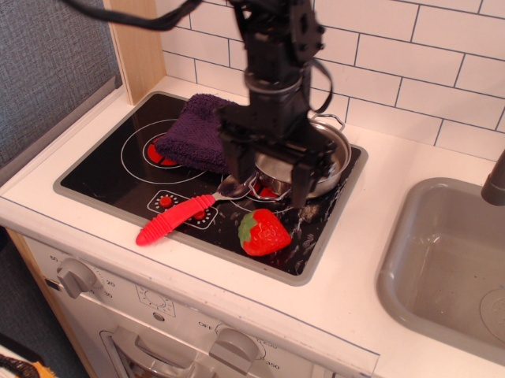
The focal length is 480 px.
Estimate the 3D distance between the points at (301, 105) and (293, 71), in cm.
4.0
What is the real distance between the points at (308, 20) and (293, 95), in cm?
5.8
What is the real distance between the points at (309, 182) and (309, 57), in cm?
9.3
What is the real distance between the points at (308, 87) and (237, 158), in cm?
8.2
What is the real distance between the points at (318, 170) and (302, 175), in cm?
1.3
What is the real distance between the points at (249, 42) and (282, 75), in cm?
3.0
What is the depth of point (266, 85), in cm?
32.3
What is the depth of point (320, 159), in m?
0.363
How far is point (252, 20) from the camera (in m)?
0.321
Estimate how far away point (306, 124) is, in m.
0.365
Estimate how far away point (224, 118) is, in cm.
38.6
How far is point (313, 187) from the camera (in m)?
0.398
